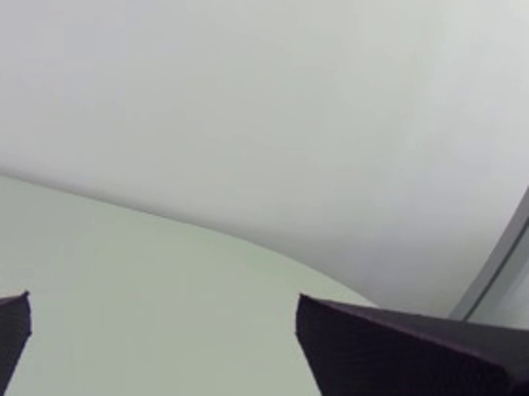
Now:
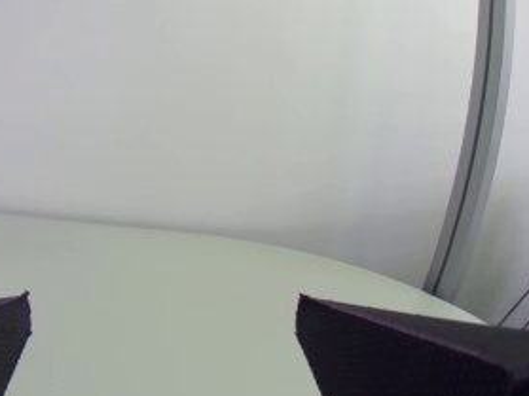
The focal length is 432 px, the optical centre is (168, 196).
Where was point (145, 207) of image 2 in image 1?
[154, 189]
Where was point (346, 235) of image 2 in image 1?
[367, 254]
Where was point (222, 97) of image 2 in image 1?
[266, 83]
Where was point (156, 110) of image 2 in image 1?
[185, 85]
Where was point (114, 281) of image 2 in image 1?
[103, 295]
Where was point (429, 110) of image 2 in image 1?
[489, 142]
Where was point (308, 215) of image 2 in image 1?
[332, 226]
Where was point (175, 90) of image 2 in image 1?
[212, 65]
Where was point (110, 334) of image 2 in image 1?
[87, 377]
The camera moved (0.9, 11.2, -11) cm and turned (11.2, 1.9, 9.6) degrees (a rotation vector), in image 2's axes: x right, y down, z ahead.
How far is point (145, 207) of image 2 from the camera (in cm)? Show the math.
Match in image 1: (154, 189)
Lens distortion: small
Without the rotation = (154, 189) rotated by (-11.2, -1.9, -9.6) degrees = (145, 278)
Disparity in y = 278 - 207 = 71 px
Pixels from centre = 278 - 196 = 82 px
Depth = (focal length × move down - pixels from centre × move ahead) / disparity = (432 × 11.2 - 82 × (-11)) / 71 = (4838.4 - (-902)) / 71 = 5740.4 / 71 = 80.9 cm
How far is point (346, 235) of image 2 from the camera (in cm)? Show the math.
Match in image 1: (367, 254)
Lens distortion: too large to triangulate
Estimated depth ≈ 85.8 cm
